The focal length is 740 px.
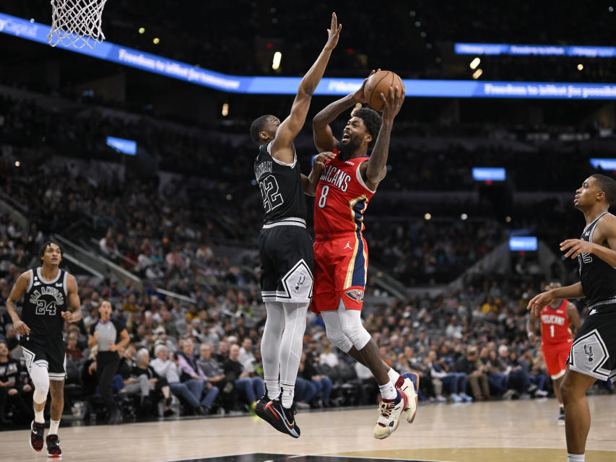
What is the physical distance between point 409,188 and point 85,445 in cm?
2386

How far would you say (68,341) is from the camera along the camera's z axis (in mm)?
11612

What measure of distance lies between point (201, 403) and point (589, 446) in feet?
21.9

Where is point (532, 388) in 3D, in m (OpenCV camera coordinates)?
(4.96, 3.47, 16.26)

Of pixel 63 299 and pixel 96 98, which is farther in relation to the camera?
pixel 96 98

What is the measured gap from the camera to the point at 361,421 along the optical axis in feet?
35.7

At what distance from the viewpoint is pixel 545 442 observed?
8165 mm

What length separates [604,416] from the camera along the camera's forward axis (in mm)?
11026

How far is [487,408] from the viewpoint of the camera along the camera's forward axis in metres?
13.3

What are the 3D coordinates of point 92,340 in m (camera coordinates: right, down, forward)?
(-3.27, 1.66, 11.31)

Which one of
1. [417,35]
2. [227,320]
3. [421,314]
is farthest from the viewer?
[417,35]

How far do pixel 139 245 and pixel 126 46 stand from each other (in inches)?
406

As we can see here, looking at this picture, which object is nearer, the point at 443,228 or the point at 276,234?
the point at 276,234

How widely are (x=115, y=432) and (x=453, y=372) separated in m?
8.41

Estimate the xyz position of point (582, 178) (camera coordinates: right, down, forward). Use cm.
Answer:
(1151, -220, 3087)

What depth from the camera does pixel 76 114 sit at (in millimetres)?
26507

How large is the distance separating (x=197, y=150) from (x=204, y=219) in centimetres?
505

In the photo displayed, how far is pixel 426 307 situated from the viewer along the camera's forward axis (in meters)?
22.3

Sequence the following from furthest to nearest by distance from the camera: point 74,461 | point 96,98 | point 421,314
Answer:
1. point 96,98
2. point 421,314
3. point 74,461

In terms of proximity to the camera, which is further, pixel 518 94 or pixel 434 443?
pixel 518 94

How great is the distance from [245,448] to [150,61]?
73.9 ft

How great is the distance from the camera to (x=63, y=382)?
7.93 meters

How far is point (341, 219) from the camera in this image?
5832 mm
